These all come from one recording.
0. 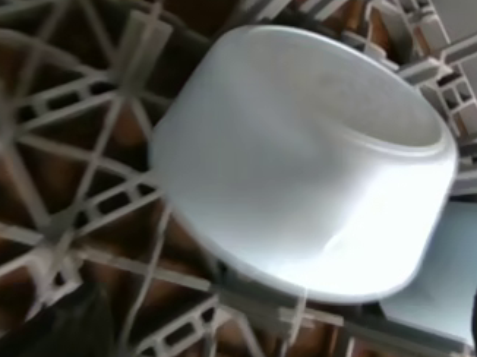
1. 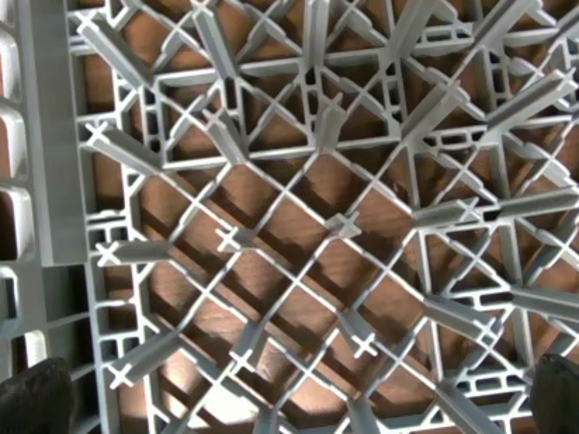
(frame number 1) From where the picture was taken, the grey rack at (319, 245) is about 277 mm away.
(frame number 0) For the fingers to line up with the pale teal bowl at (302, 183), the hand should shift 4 mm to the right.
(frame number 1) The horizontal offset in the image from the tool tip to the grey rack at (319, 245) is 10 mm to the right.
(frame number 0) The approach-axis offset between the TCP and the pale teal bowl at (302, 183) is 55 mm.
